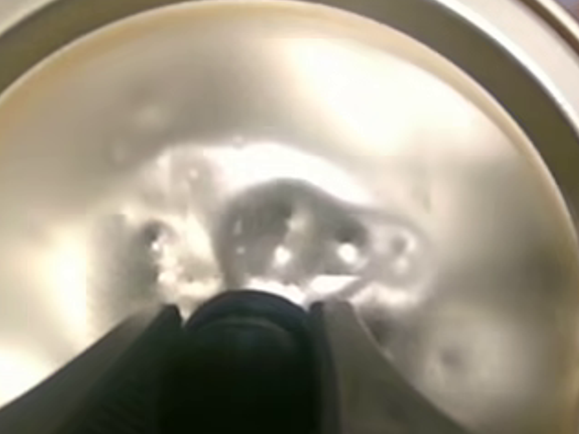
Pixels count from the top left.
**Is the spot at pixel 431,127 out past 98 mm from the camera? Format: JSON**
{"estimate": true}

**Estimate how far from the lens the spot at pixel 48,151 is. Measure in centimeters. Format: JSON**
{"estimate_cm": 15.0}

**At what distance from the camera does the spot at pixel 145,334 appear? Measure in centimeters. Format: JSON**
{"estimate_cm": 11.4}

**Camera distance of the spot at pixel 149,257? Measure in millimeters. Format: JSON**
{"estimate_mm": 148}

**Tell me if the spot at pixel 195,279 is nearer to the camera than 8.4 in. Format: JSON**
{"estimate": true}

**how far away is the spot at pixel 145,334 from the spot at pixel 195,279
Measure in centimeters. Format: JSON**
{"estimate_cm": 3.3}

